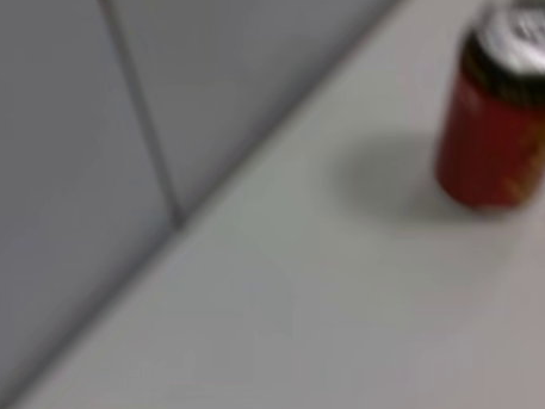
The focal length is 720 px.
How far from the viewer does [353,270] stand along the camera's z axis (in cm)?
49.0

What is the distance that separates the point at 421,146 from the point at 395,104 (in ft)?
0.143

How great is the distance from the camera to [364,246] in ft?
1.639

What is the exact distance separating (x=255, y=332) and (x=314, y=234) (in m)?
0.082

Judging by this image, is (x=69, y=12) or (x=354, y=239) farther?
(x=354, y=239)

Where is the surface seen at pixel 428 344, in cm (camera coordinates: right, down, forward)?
(9.7, 8.7, 46.1)

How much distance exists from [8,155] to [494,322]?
308mm

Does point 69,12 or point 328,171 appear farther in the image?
point 328,171

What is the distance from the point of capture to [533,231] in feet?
1.645

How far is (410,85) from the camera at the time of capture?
57.6 centimetres

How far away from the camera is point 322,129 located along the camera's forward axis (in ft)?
1.820

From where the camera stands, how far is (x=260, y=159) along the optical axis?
54.1 centimetres

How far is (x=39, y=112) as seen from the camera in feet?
1.166

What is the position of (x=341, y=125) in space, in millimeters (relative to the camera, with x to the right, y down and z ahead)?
(53, -60, 556)

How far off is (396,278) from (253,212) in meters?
0.109

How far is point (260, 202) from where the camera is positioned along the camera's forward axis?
20.50 inches

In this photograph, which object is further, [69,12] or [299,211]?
[299,211]

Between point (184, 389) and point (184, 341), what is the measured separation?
0.101 feet

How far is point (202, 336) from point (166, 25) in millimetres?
196

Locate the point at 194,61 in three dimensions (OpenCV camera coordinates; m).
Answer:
(-0.048, -0.088, 0.442)

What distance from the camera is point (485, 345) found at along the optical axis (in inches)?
18.06
